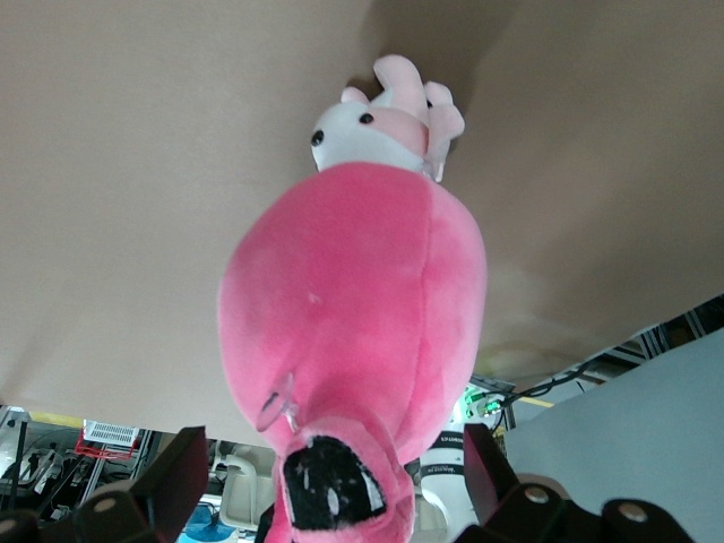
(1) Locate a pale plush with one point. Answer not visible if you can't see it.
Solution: (x=381, y=123)
